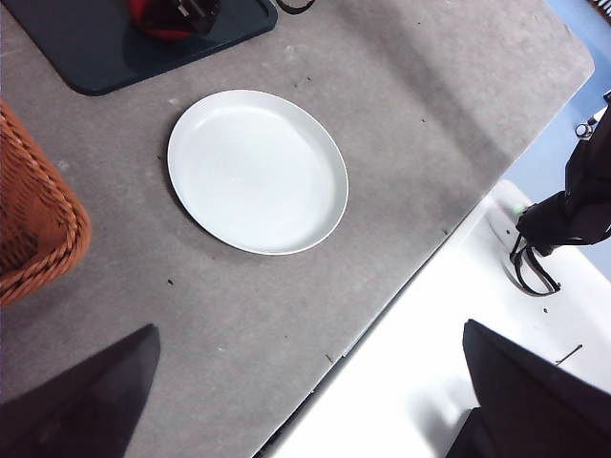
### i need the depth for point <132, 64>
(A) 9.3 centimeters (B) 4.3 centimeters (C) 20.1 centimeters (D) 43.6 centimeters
D

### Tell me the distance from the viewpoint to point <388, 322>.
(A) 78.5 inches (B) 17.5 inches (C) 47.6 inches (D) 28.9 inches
B

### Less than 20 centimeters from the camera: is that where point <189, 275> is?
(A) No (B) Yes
A

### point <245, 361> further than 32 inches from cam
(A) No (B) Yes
A

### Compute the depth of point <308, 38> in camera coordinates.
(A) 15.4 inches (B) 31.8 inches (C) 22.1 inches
C

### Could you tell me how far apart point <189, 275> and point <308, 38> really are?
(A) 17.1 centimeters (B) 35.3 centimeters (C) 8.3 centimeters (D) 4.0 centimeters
B

